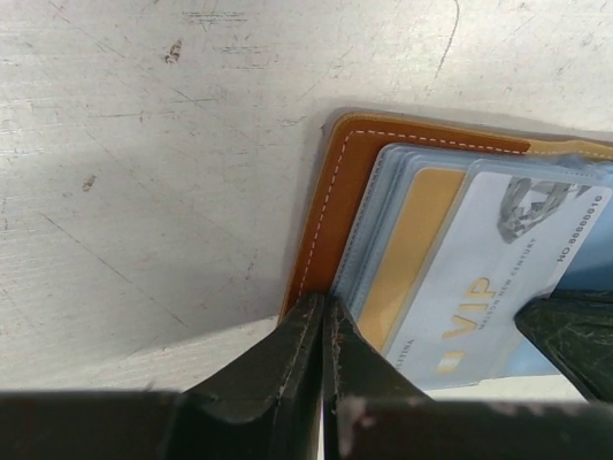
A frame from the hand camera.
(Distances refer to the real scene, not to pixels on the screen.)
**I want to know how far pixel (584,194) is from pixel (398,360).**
3.1 inches

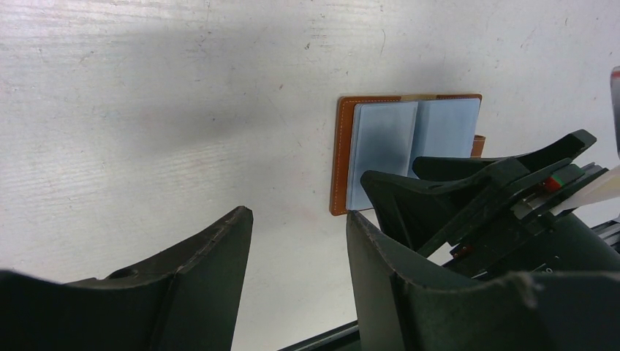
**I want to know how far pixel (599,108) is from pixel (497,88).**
8.4 inches

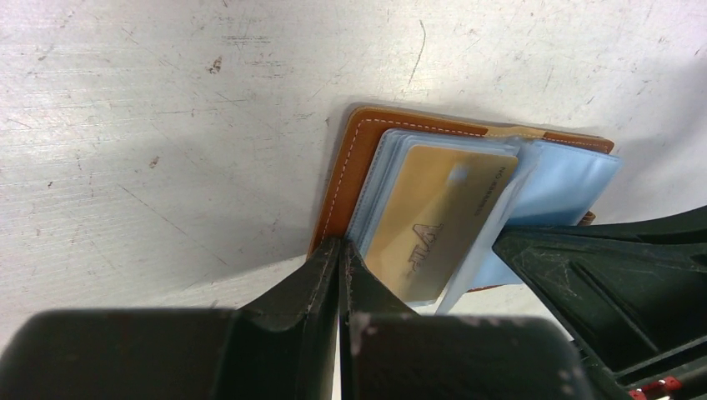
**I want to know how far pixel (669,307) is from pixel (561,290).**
1.6 inches

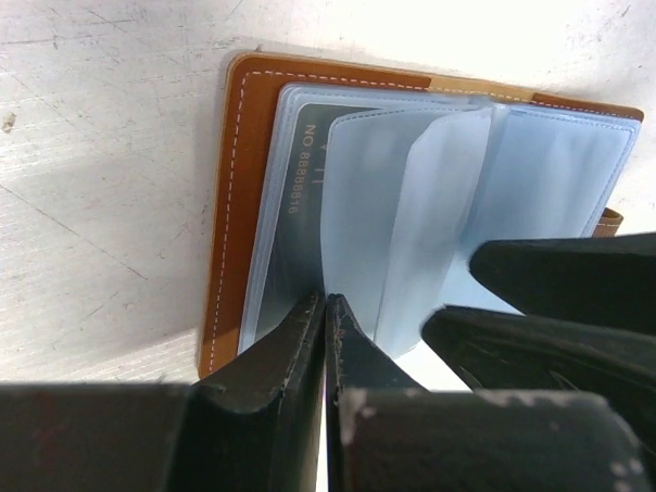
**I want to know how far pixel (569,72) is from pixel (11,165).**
6.7 inches

